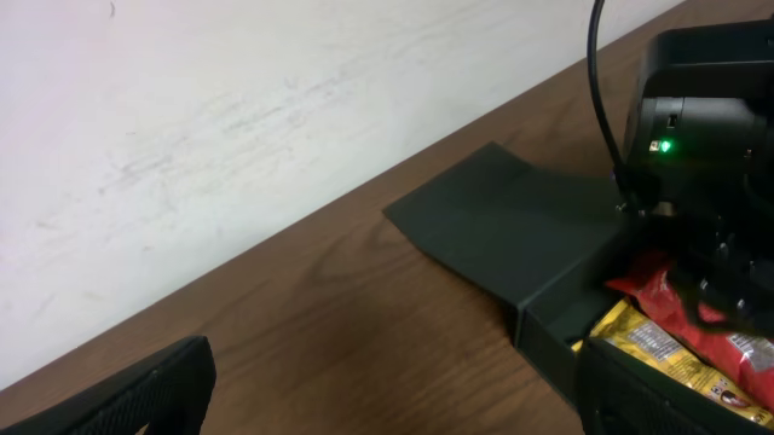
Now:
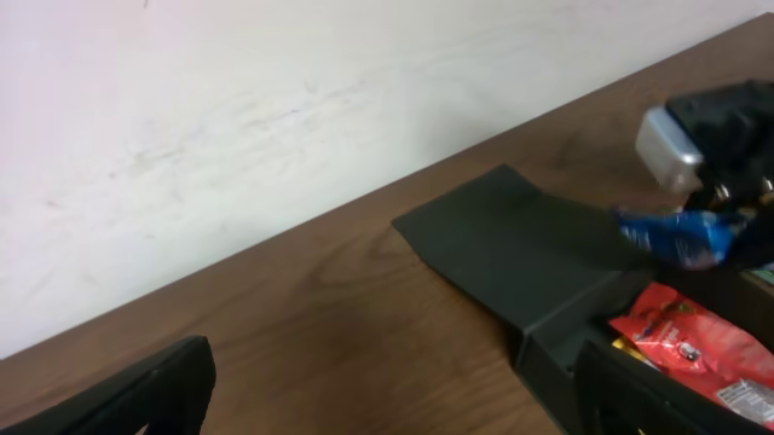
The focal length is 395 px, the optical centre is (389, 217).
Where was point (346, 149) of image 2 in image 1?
[334, 142]
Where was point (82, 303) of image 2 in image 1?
[87, 321]
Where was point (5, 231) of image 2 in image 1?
[1, 256]
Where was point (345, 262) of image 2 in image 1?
[343, 256]
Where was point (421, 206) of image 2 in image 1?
[414, 192]
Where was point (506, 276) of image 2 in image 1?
[503, 254]
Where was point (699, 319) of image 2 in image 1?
hidden
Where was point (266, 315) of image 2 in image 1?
[270, 316]
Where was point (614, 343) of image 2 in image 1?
[617, 305]
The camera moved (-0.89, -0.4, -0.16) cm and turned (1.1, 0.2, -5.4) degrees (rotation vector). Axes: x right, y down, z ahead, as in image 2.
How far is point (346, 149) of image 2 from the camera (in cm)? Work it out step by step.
In image 1: (334, 142)
Lens distortion: small
Without the rotation = (334, 142) rotated by (-1.1, -0.2, 5.4) degrees = (340, 145)
Parallax in x = 340 - 346 = -6 px, too small to triangulate
Estimated depth ≈ 54.2 cm
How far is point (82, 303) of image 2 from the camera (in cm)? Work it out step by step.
In image 1: (87, 321)
Lens distortion: small
Without the rotation = (87, 321) rotated by (-1.1, -0.2, 5.4) degrees = (75, 300)
Parallax in x = 75 - 82 = -7 px, too small to triangulate
Estimated depth ≈ 49.4 cm
